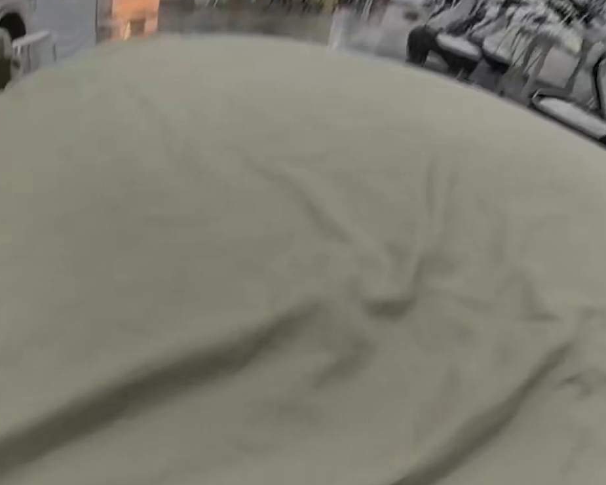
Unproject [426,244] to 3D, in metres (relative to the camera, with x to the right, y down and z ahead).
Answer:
(0.085, -0.001, 0.251)

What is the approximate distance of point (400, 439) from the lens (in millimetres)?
137

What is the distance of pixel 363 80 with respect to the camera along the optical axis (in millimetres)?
614

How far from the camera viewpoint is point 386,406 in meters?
0.15

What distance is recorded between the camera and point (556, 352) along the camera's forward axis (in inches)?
7.19

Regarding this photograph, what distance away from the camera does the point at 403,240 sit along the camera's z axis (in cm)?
25.0

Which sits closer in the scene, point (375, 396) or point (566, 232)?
point (375, 396)

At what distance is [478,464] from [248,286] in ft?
0.48

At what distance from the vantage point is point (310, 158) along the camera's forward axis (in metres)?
0.34

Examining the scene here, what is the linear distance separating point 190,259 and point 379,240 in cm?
12.1

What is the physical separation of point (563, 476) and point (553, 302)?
0.446 feet

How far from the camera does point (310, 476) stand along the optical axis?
0.12 m

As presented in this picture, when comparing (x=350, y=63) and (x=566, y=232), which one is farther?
(x=350, y=63)

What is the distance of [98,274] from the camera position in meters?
0.20

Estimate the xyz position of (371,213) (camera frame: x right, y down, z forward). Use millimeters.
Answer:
(49, -22, 273)

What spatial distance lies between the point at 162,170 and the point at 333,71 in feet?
1.44

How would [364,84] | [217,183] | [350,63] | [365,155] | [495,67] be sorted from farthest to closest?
[495,67]
[350,63]
[364,84]
[365,155]
[217,183]

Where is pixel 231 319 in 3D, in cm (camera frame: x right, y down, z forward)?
(-3.6, 3.7, 18.4)

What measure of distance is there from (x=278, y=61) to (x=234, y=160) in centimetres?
42.5

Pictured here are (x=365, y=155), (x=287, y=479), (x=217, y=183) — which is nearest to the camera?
(x=287, y=479)

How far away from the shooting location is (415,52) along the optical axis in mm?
3326

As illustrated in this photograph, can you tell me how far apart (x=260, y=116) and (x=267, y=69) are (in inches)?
9.45

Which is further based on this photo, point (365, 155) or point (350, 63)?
point (350, 63)
